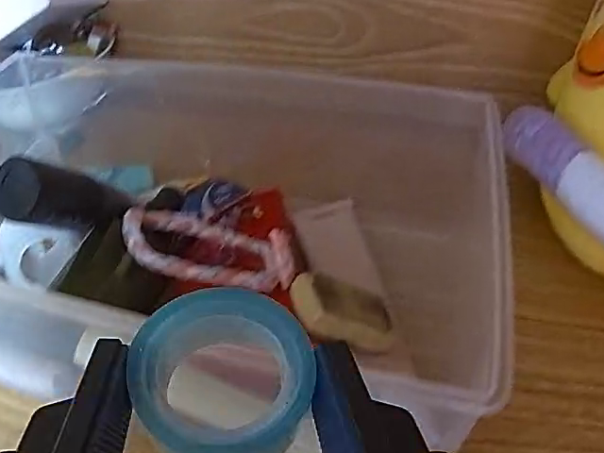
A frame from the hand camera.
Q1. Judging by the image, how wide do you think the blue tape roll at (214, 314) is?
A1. ~39 mm

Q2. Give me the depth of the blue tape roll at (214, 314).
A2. ~122 mm

